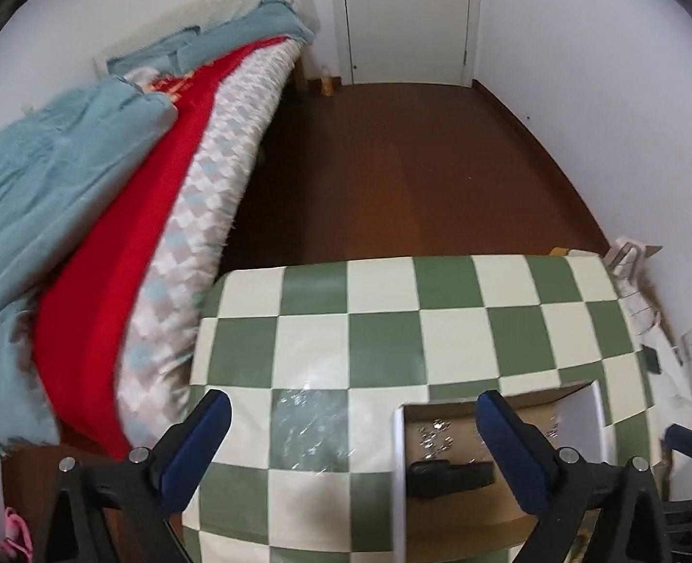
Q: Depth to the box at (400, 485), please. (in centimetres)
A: 16
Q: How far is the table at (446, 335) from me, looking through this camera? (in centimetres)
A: 28
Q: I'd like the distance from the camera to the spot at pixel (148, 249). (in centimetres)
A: 35
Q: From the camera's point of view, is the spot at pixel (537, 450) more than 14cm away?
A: No
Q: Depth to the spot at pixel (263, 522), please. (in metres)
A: 0.20
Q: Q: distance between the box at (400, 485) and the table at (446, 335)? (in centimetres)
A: 16
